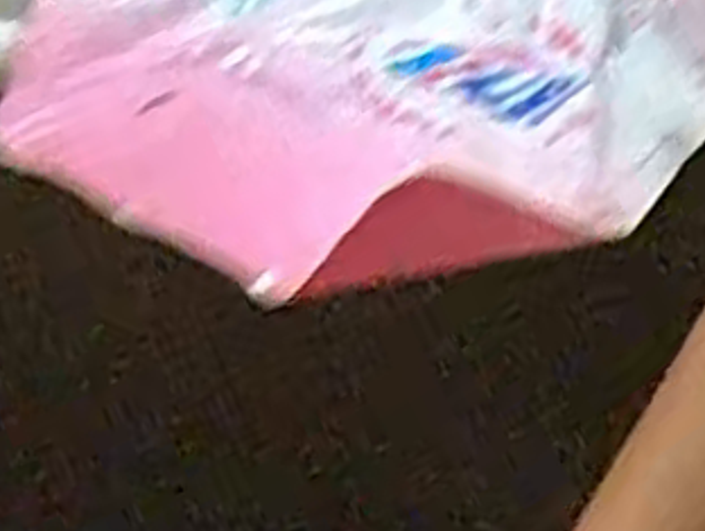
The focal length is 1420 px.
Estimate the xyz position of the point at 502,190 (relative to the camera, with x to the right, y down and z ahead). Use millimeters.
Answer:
(46, -23, 433)

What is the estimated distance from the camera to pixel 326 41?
48.2cm

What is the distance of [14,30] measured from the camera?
51.8 centimetres

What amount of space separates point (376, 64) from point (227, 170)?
0.221ft

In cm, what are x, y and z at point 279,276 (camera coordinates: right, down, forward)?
(-2.0, 0.3, 39.4)

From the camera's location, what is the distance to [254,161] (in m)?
0.447

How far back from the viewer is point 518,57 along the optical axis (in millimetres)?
469

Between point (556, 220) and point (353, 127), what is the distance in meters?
0.075

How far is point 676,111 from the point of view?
1.561 feet

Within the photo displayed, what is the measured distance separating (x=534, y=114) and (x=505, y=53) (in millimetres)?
30

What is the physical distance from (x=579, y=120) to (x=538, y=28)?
1.80 inches

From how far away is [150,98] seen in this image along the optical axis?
472 millimetres

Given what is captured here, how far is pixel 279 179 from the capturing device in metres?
0.443

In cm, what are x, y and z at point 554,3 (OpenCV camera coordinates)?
(6.9, -9.0, 48.1)

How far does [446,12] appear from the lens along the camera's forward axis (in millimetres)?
485

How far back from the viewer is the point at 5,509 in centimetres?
93.5

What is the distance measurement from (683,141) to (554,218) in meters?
0.069

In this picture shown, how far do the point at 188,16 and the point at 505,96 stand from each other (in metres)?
0.122
